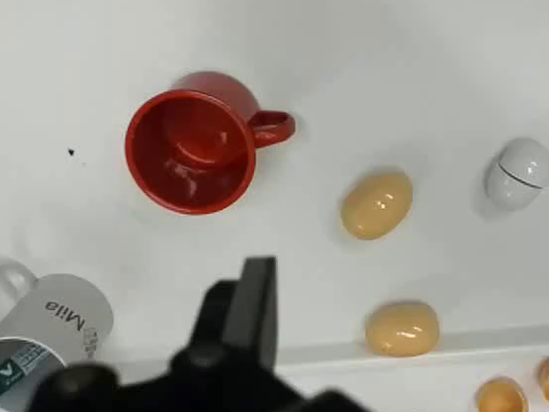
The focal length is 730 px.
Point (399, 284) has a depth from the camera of 25 in.
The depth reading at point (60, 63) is 23 in.
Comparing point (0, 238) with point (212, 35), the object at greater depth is point (0, 238).
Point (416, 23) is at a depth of 21 in.
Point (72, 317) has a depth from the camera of 25 in.
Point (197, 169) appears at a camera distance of 23 in.
